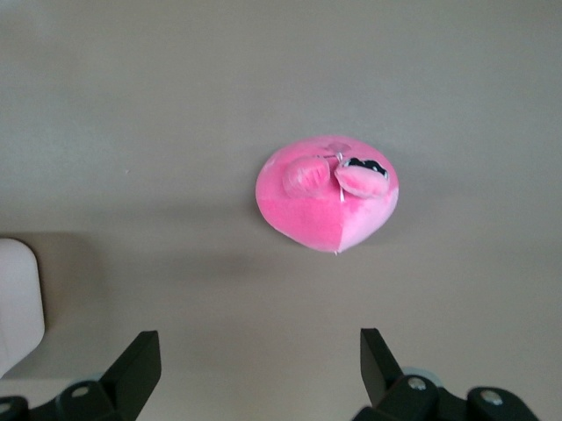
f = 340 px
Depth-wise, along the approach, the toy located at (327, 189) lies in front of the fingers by 9 in.
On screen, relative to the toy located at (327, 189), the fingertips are lower.
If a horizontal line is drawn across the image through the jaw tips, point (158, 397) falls below it.
